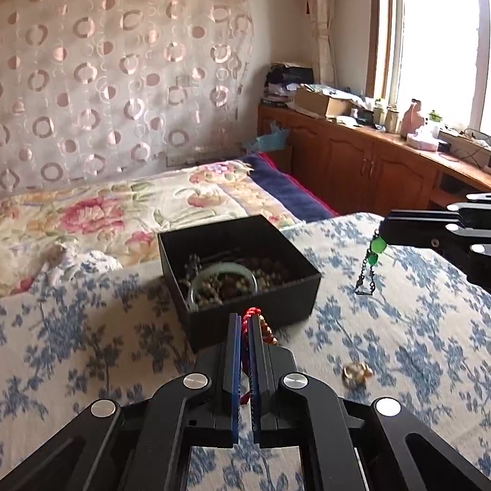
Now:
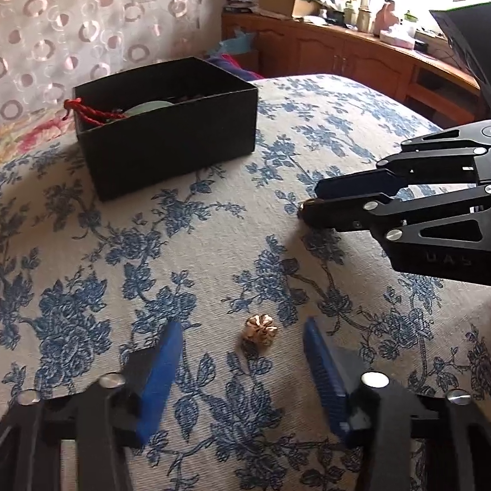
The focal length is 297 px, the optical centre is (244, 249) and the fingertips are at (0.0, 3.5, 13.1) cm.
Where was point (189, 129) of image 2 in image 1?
[269, 308]
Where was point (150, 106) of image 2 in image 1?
[228, 268]
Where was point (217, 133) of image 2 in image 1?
[288, 308]
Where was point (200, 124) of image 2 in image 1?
[278, 304]
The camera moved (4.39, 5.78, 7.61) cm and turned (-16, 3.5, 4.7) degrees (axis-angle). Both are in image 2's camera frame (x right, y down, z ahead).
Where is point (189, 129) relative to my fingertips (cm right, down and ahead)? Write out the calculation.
Same point in image 1: (269, 308)
Lens distortion: too large to triangulate
Depth by eye ≈ 18.5 cm
Right of the camera ≈ -3.7 cm
Down from the camera ≈ -8.0 cm
Offset = (right, down, depth) − fingertips = (-3.7, -8.0, 18.5) − (0.0, 3.5, 13.1) = (-3.7, -11.5, 5.4) cm
Between the fingers? no
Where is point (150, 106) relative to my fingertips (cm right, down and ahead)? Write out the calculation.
Same point in image 1: (228, 268)
Lens distortion: too large to triangulate
Depth by eye ≈ 22.4 cm
Right of the camera ≈ -8.0 cm
Down from the camera ≈ -12.3 cm
Offset = (right, down, depth) − fingertips = (-8.0, -12.3, 22.4) − (0.0, 3.5, 13.1) = (-8.0, -15.8, 9.3) cm
Between the fingers? no
